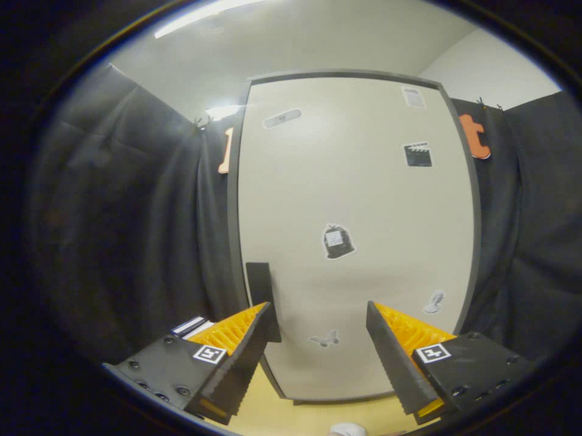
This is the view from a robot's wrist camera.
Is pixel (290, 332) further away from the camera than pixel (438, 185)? yes
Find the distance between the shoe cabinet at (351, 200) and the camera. 9.1 inches
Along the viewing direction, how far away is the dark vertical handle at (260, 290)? 9.5 inches
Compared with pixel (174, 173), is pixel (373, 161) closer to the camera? yes
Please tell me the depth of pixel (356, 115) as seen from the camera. 9.1 inches
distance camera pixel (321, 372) 9.1 inches
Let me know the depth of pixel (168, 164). 30.0 inches
